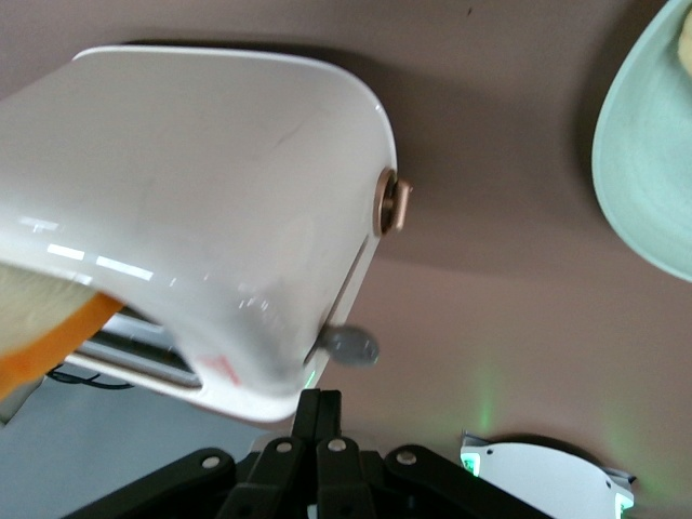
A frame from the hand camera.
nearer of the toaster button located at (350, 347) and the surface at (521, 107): The toaster button located at (350, 347)
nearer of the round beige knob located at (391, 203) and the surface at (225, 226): The surface at (225, 226)
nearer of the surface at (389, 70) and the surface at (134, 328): The surface at (134, 328)
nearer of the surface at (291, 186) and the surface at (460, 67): The surface at (291, 186)
